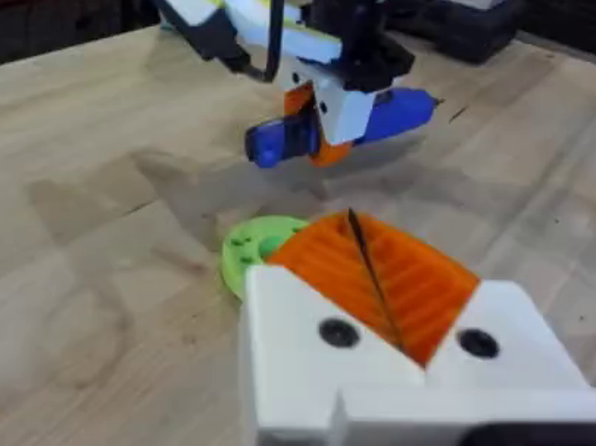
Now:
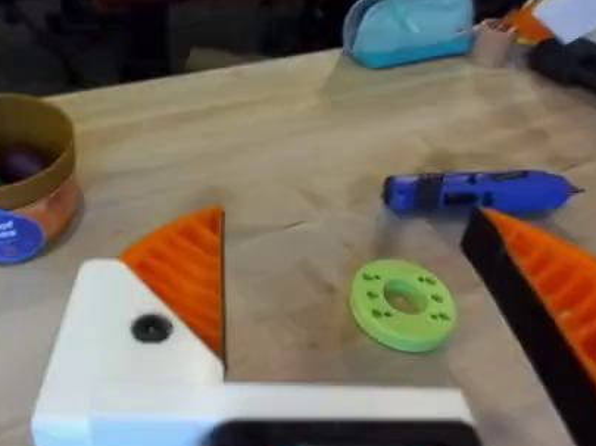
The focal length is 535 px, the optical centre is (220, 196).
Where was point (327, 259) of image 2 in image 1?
[187, 236]
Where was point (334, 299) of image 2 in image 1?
[204, 278]
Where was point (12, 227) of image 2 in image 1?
out of view
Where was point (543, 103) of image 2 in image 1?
hidden
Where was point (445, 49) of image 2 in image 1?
hidden
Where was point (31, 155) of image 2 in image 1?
out of view
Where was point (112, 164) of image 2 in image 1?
out of view
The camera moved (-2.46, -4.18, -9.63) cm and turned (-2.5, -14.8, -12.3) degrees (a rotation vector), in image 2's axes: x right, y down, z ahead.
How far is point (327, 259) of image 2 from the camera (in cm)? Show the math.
Same point in image 1: (187, 236)
Lens distortion: small
Corrected for the turn = (187, 236) rotated by (2.5, 14.8, 12.3) degrees = (320, 220)
Disparity in y = 220 - 259 = -39 px
Pixels from centre = 220 - 196 = 24 px
Depth = (focal length * move down - pixels from centre * move ahead) / disparity = (535 * (-4.18) - 24 * (-9.63)) / (-39) = (-2236.3 - (-231.12)) / (-39) = -2005.18 / (-39) = 51.4 cm
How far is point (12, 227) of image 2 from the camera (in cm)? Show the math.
Same point in image 1: out of view, so can't triangulate
Depth: about 44.1 cm
